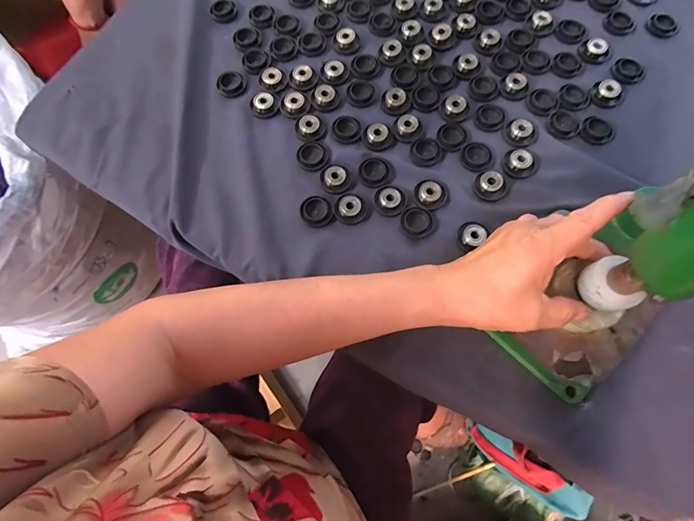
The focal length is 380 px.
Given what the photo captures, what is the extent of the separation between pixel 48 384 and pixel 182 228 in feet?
0.70

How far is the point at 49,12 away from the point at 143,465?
0.84 metres

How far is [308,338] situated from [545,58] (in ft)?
1.37

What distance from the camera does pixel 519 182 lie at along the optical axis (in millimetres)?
392

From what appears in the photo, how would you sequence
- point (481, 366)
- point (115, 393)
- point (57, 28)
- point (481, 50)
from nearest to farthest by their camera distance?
point (115, 393) < point (481, 366) < point (481, 50) < point (57, 28)

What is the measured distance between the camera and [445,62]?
17.47 inches

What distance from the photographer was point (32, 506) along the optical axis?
16.6cm

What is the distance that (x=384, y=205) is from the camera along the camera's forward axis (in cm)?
38.8

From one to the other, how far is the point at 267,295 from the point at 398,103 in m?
0.27

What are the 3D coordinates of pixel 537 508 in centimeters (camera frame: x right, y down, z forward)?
(34.0, 44.3, 68.3)

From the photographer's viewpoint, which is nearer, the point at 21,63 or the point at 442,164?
the point at 442,164

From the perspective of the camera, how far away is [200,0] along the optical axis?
1.539ft

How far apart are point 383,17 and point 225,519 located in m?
0.52

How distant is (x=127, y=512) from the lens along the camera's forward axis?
7.39 inches

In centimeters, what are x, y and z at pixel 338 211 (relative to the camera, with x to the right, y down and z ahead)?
(-0.8, -5.0, 38.6)

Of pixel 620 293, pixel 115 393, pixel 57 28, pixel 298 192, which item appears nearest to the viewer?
pixel 115 393

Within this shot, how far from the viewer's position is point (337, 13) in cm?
46.5

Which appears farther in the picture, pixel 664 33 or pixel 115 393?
pixel 664 33

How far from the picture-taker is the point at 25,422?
184 millimetres

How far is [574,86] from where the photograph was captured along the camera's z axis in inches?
16.48

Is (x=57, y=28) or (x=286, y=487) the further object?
(x=57, y=28)

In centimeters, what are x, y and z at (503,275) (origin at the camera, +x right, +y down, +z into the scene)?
(10.9, 1.1, 26.5)

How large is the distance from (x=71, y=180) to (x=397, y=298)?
46.2 cm
